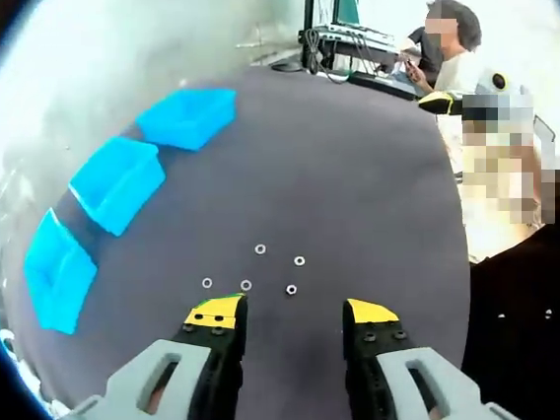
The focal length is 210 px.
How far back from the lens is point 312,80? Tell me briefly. 0.473 metres, roughly.
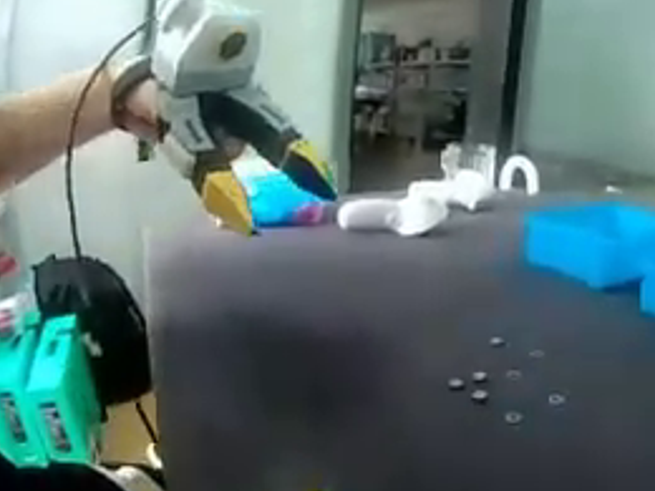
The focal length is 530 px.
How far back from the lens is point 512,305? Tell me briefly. 0.436 metres, roughly.
